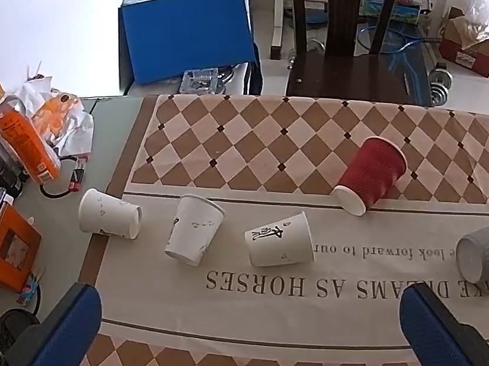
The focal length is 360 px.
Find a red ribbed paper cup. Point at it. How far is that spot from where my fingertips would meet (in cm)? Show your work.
Where the fingertips would meet: pixel (247, 272), depth ≈ 13.1 cm
Red ribbed paper cup: pixel (370, 169), depth ≈ 54.7 cm
Ahead = object depth - fingertip depth = 54.7 - 13.1 = 41.6 cm
Right of the fingertips ≈ 19.2 cm
Down from the fingertips ≈ -4.9 cm
Total distance = √(ahead² + right² + down²) = √(41.6² + 19.2² + (-4.9)²) = 46.1 cm
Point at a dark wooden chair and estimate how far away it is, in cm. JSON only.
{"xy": [341, 15], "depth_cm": 124.8}
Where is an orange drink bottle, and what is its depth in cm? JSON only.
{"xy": [21, 133], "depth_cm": 53.6}
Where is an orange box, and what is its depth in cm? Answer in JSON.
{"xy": [9, 251], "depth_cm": 48.8}
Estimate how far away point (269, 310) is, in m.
0.498
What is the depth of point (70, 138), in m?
0.711
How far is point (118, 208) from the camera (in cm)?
54.5
